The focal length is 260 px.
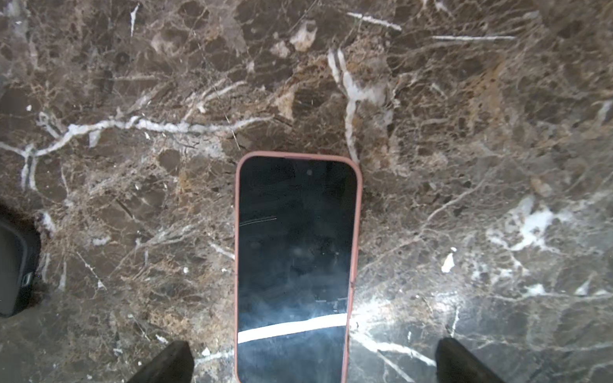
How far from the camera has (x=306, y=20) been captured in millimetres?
152

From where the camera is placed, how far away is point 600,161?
12.9cm

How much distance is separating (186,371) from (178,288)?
4.18 inches

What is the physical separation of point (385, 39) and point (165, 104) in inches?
5.48

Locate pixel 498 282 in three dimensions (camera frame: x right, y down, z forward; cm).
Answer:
(11.0, 4.9, 14.4)

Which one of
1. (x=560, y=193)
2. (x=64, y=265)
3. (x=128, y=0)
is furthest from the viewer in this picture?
(x=64, y=265)

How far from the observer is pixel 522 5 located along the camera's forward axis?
131mm

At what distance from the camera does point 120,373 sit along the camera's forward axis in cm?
20.3

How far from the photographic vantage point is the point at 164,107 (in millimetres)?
174

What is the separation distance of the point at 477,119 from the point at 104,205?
24.5cm

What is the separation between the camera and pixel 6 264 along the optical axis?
0.673ft

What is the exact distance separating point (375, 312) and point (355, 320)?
14 millimetres

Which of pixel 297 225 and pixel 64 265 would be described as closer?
pixel 297 225

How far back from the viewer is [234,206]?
0.565 ft

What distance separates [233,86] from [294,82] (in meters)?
0.038

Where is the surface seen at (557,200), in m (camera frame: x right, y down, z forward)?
(0.133, 0.005, 0.135)

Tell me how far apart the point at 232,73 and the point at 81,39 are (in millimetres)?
108

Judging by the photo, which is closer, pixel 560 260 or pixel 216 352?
pixel 560 260

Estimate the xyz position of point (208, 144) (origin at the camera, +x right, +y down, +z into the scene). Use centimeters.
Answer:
(-6.2, -2.8, 17.1)

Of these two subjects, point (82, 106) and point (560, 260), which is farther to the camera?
point (82, 106)

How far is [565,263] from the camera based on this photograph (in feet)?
0.447

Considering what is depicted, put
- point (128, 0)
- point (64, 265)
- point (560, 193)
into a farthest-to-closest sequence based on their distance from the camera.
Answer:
1. point (64, 265)
2. point (128, 0)
3. point (560, 193)

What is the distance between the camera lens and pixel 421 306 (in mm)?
154
